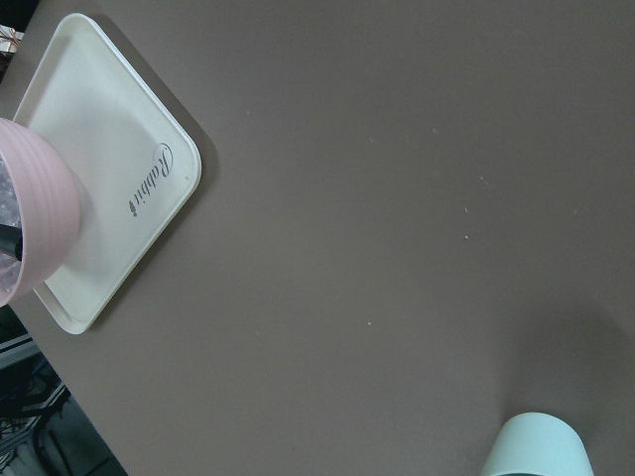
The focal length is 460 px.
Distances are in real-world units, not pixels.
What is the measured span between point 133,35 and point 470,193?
335 mm

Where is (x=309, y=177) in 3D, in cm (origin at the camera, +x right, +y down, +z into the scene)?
(-0.7, -5.2, 37.7)

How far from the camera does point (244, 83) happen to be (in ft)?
1.265

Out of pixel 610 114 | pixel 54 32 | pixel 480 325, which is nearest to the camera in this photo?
pixel 610 114

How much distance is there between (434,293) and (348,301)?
0.072 m

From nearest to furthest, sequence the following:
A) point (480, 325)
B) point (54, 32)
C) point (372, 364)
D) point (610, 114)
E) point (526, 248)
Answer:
point (610, 114) < point (526, 248) < point (480, 325) < point (372, 364) < point (54, 32)

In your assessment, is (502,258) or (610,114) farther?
(502,258)

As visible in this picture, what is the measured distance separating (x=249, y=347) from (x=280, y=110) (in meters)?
0.222

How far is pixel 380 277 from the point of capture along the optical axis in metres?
0.368

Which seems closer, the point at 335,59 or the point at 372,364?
the point at 335,59

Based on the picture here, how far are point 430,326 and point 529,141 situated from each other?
0.152 metres

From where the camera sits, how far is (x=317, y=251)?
0.388 metres

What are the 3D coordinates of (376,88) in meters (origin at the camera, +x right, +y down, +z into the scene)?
(0.043, -0.111, 0.338)

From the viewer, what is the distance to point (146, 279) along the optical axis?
484mm

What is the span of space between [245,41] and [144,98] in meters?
0.119

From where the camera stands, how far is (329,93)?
0.355 m

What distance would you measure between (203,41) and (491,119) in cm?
24.7

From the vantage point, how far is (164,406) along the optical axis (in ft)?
1.689

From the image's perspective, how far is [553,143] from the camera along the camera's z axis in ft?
0.972

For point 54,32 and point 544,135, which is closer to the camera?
point 544,135

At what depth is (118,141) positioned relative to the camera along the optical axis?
456 mm

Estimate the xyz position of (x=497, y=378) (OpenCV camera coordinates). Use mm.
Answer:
(134, 103, 344)

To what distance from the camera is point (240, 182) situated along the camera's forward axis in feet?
1.336
